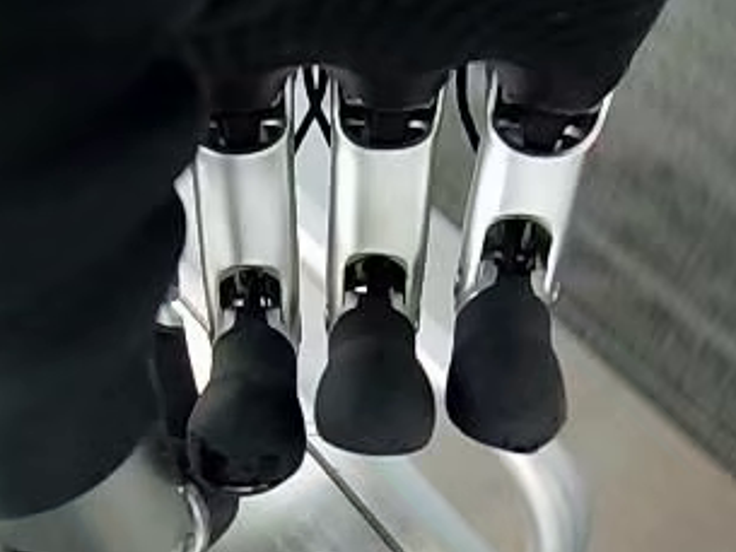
* **pixel (191, 27) distance from lens (m):** 0.059
* **pixel (191, 27) / pixel (20, 384) distance (m):** 0.033
* **pixel (705, 136) z-depth (m):** 0.667
* **pixel (20, 384) distance to camera (m):** 0.065
* **pixel (97, 466) z-depth (m):** 0.083
* **proximity winner pixel (27, 517) vs pixel (517, 307):** pixel (27, 517)
